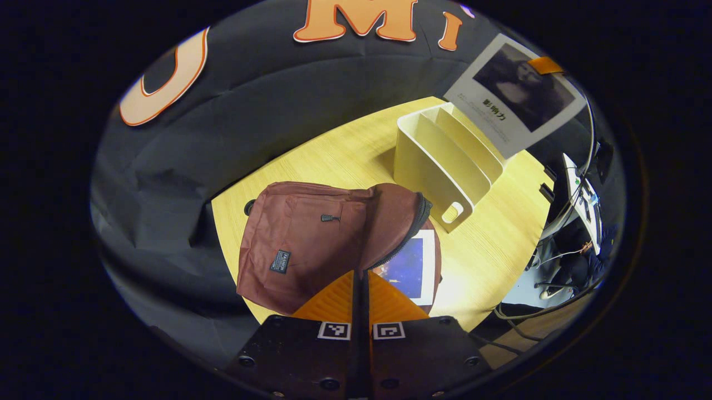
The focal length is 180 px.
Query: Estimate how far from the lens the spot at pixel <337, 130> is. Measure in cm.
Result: The camera is separated from the spot at pixel <337, 130> by 56.2 centimetres.
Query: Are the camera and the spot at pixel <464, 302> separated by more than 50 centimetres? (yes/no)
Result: no
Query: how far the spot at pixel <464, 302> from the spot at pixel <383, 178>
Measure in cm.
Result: The distance from the spot at pixel <464, 302> to the spot at pixel <383, 178> is 41.9 centimetres.
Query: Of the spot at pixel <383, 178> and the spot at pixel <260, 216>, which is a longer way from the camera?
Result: Between the spot at pixel <383, 178> and the spot at pixel <260, 216>, the one lying at greater depth is the spot at pixel <383, 178>.
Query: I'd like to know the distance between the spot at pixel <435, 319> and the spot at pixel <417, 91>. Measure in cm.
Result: A straight line from the spot at pixel <435, 319> to the spot at pixel <417, 91> would be 85.3 centimetres long.
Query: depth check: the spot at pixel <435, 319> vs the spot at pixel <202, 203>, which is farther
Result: In this photo, of the spot at pixel <435, 319> and the spot at pixel <202, 203>, the more distant one is the spot at pixel <202, 203>.
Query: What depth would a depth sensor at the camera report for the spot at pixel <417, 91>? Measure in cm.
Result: The spot at pixel <417, 91> has a depth from the camera of 59.9 centimetres.
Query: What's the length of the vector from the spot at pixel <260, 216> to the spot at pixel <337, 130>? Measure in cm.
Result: The distance from the spot at pixel <260, 216> to the spot at pixel <337, 130> is 41.2 centimetres.
